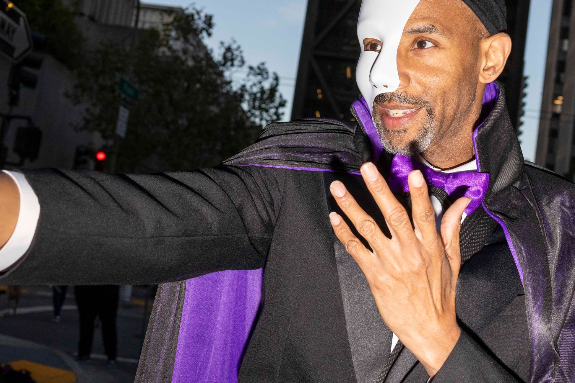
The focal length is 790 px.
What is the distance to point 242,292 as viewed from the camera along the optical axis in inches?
73.4

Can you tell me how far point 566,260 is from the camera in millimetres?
1704

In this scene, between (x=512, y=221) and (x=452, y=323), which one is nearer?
(x=452, y=323)

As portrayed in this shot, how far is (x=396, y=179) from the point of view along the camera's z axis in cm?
180

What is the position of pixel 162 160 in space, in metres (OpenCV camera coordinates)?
(-4.87, -1.21, 30.53)

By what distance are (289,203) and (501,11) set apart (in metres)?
0.73

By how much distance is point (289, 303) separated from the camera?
1.60 meters

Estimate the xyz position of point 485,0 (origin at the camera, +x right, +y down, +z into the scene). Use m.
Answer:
(0.47, -0.45, 1.89)

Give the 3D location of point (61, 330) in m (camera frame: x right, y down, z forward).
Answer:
(-3.69, 2.28, 12.74)

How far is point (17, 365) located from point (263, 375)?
7795mm

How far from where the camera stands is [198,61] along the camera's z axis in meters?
30.6

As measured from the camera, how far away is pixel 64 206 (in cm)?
128

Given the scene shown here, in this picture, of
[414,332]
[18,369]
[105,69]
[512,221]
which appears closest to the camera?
[414,332]

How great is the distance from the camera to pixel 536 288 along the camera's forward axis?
1.62 m

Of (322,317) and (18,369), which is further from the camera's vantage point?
(18,369)

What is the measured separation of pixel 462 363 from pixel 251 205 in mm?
539

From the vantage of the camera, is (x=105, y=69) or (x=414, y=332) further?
(x=105, y=69)

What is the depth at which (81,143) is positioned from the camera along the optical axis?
108 ft

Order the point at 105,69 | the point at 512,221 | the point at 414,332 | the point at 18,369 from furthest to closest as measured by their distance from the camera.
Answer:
1. the point at 105,69
2. the point at 18,369
3. the point at 512,221
4. the point at 414,332

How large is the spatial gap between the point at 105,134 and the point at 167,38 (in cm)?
474

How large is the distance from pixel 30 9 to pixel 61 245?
94.6ft

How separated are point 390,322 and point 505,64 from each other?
879 mm

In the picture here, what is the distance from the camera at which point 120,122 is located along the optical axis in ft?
53.1
